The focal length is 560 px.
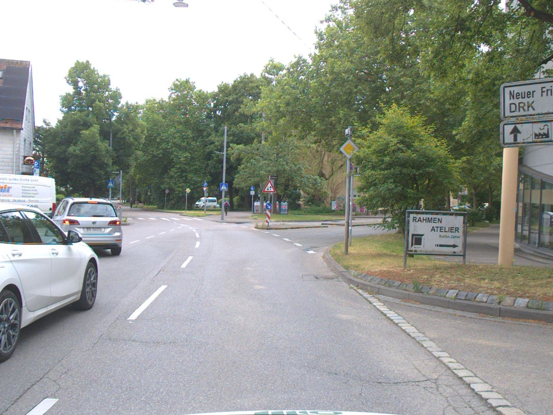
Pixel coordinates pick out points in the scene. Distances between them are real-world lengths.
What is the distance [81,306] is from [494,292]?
588 centimetres

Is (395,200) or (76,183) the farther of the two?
(76,183)

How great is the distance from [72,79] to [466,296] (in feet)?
156

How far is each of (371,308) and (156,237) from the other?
16.8m

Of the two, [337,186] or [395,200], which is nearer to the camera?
[395,200]

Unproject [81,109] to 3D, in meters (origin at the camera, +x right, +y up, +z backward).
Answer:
(-17.51, 8.41, -49.93)

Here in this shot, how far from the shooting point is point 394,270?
36.0 ft

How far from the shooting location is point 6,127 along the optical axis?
42072mm

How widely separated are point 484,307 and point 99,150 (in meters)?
43.1

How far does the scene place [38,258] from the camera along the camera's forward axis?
19.7 feet

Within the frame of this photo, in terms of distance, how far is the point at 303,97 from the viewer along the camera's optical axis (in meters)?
26.7

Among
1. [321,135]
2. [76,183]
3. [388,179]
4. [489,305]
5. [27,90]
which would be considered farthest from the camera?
[76,183]

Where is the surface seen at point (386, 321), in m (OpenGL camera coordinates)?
(1.46, -1.45, -7.48)

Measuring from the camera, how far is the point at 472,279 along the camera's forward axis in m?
9.33

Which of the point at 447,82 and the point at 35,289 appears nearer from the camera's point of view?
the point at 35,289

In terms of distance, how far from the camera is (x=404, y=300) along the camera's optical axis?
8.94 m

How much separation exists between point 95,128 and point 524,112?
43299mm

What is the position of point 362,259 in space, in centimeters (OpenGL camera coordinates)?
(215, -124, -1404)

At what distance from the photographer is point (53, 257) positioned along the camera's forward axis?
253 inches

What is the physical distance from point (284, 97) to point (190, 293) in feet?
58.8

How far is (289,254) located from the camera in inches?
672

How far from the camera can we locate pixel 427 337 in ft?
21.2

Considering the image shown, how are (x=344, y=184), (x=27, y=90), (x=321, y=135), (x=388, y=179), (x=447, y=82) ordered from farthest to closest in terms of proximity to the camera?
1. (x=344, y=184)
2. (x=27, y=90)
3. (x=321, y=135)
4. (x=388, y=179)
5. (x=447, y=82)
